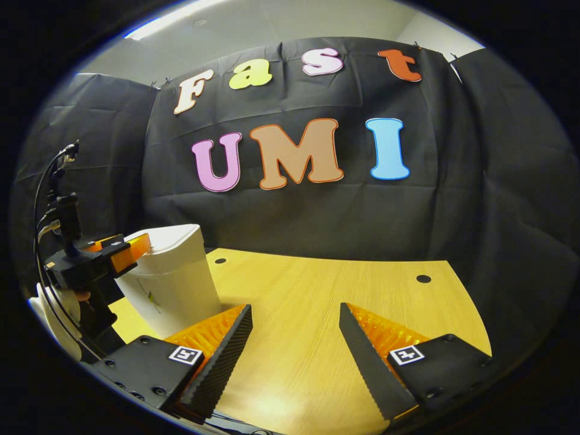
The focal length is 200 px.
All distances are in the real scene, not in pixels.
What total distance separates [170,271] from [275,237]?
1.969 ft

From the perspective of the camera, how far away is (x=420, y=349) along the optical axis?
54 millimetres

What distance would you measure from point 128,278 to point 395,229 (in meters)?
0.860

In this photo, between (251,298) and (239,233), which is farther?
(239,233)

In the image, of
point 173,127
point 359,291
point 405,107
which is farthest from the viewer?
point 173,127

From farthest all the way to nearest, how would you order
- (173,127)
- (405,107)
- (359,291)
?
(173,127)
(405,107)
(359,291)

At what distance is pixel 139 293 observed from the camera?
0.255 m

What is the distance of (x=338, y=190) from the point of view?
755mm

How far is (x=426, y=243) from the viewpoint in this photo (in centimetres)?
69.0

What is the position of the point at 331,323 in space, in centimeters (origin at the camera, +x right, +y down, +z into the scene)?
(10.1, 28.2, 40.0)

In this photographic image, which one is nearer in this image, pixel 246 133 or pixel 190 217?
pixel 246 133

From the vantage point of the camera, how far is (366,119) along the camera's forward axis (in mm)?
668

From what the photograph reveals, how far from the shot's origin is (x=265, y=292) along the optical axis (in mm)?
560

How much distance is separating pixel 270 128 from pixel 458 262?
1.087 m

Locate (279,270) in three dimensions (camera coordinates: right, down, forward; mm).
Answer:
(-38, 218, 698)

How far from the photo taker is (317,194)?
0.779m

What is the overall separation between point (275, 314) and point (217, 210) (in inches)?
25.22

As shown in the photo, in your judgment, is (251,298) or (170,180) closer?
(251,298)

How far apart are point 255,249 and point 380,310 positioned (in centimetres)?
63.2

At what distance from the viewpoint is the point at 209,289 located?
0.394 m

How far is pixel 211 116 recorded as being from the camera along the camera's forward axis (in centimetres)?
82.6

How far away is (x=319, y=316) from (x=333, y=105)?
0.851 metres

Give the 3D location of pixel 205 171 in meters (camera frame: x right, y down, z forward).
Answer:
(-0.410, -0.265, 0.885)
